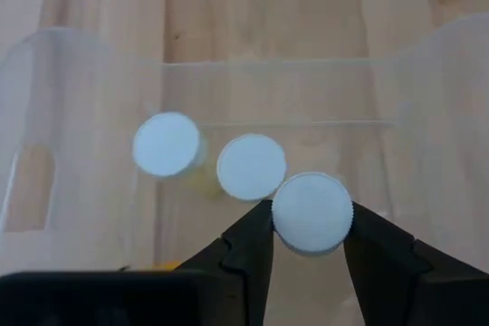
Would you mind estimating how wide the round white cap @ <167, 148> is in millimetres?
26
At what distance from the camera does the round white cap @ <167, 148> appear in millimetres?
113
